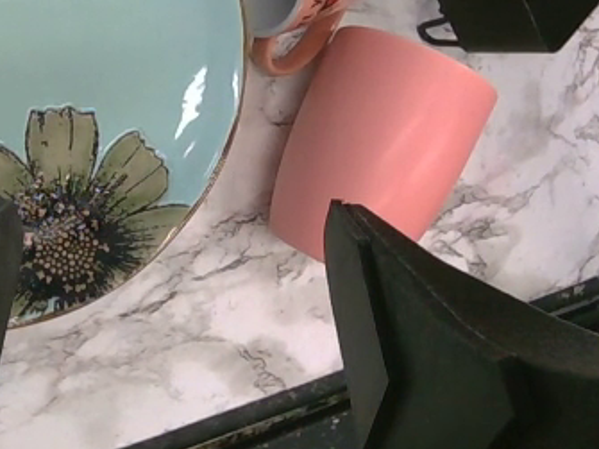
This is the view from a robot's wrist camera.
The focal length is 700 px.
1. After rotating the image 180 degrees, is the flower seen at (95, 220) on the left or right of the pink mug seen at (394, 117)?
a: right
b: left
a: right
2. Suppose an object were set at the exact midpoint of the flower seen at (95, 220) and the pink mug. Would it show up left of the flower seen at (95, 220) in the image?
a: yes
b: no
b: no
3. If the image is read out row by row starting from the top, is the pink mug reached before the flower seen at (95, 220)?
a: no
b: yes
b: yes
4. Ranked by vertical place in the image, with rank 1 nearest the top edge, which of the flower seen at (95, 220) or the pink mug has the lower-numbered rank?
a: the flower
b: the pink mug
b: the pink mug
